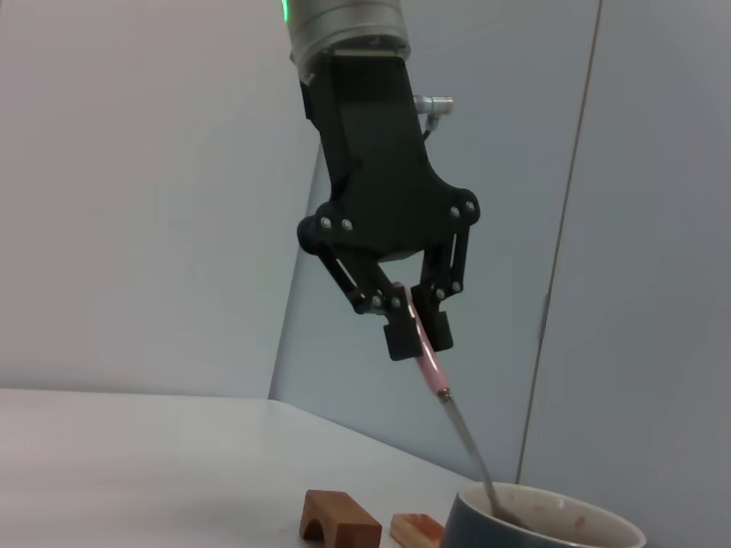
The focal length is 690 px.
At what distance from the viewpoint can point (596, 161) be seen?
66.7 cm

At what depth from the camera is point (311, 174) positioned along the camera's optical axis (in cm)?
94.0

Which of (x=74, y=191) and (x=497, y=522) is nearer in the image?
(x=497, y=522)

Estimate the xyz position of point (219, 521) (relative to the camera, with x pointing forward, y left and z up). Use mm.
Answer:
(445, 98, -157)

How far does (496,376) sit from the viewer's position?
708 millimetres

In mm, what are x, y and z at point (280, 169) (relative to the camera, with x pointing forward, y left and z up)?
(905, 122, 139)

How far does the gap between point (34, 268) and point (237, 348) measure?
0.265m

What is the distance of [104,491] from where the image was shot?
1.501ft

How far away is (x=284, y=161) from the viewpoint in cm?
90.8

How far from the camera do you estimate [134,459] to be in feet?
1.773

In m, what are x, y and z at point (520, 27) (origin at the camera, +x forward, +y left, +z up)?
(0.750, -0.158, 0.267)

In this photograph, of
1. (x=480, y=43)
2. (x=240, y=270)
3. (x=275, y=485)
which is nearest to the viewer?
(x=275, y=485)

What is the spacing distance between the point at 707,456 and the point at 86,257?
627 millimetres

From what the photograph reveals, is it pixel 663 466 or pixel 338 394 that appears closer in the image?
pixel 663 466

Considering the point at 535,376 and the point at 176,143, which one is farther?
the point at 176,143

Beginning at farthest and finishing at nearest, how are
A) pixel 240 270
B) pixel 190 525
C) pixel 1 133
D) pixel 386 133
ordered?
pixel 240 270 > pixel 1 133 > pixel 190 525 > pixel 386 133

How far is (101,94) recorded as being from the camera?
73.8 cm

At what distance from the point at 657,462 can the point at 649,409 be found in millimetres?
45

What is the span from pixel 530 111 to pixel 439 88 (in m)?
0.134

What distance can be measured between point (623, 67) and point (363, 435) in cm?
48.2

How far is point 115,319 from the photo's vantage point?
0.775 meters

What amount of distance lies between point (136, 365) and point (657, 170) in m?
0.588

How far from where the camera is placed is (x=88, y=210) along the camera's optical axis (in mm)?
742
